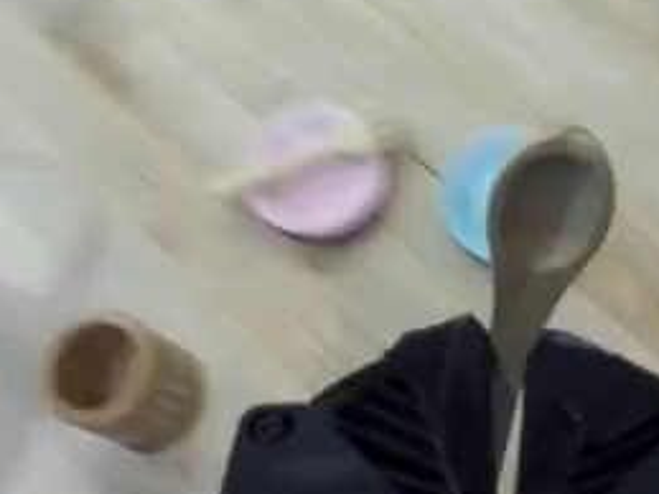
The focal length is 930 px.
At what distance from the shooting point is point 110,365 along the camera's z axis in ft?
1.676

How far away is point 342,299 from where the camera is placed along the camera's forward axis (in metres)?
0.519

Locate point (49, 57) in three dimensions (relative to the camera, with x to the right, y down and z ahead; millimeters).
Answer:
(-168, -116, 617)

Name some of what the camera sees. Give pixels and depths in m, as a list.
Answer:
- tineless wooden utensil (550, 222): 0.184 m
- brown cup-like container (125, 378): 0.519 m

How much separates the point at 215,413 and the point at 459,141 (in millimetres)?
203

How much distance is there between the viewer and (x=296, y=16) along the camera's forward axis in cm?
58.9

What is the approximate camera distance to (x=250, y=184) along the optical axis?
1.775 feet

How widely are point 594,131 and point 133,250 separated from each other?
271 millimetres

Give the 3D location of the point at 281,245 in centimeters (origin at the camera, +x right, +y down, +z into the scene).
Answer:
(-2.6, 0.0, 53.9)

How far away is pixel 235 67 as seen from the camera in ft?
1.920

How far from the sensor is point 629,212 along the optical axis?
49.7 centimetres

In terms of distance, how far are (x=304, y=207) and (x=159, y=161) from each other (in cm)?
9.6

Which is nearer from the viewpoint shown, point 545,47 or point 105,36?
point 545,47

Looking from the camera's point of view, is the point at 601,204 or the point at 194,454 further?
the point at 194,454

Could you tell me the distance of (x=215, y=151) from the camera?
1.867 ft

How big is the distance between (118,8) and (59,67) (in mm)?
51

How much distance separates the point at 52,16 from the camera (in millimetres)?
627

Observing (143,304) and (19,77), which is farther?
(19,77)
